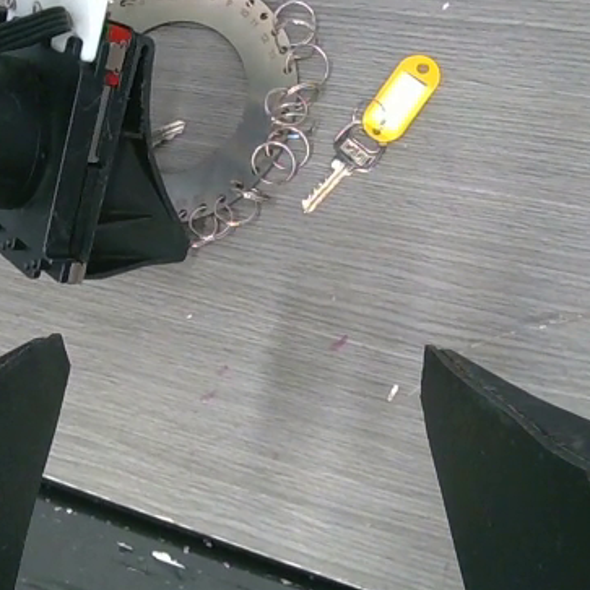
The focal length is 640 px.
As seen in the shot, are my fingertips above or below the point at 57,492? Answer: above
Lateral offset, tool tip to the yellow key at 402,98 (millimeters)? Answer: 76mm to the right
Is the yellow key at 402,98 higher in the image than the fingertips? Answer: yes
